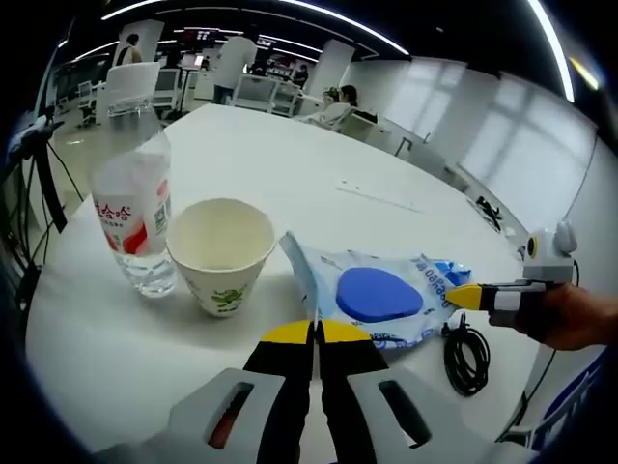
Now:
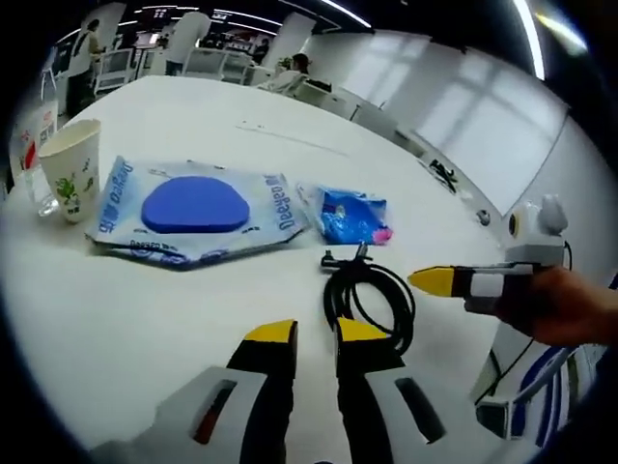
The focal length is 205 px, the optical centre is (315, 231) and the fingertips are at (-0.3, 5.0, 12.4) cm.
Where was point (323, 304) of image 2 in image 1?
[444, 368]
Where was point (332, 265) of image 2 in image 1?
[447, 333]
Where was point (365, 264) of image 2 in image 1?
[465, 329]
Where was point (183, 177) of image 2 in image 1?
[355, 268]
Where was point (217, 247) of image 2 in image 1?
[421, 330]
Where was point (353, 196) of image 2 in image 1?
[447, 267]
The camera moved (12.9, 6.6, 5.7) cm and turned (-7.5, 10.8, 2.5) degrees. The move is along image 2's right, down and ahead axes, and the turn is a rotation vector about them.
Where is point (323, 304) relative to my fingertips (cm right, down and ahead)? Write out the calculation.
Same point in image 1: (444, 368)
Lens distortion: too large to triangulate
Depth ~ 17.6 cm
Right of the camera ~ 0.6 cm
Down from the camera ~ 6.5 cm
Offset = (right, down, depth) - fingertips = (0.6, 6.5, 17.6) - (-0.3, 5.0, 12.4) = (0.9, 1.5, 5.2) cm
Between the fingers? no
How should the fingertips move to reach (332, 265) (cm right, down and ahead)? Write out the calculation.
Same point in image 1: (447, 333)
Lens distortion: too large to triangulate
Depth ~ 20.2 cm
Right of the camera = (x - centre x) * depth / focal length = (332 - 315) * 20.2 / 205 = 1.7 cm
Down from the camera = (y - centre y) * depth / focal length = (265 - 231) * 20.2 / 205 = 3.4 cm
Offset = (right, down, depth) - fingertips = (1.7, 3.4, 20.2) - (-0.3, 5.0, 12.4) = (2.0, -1.6, 7.8) cm
Between the fingers? no
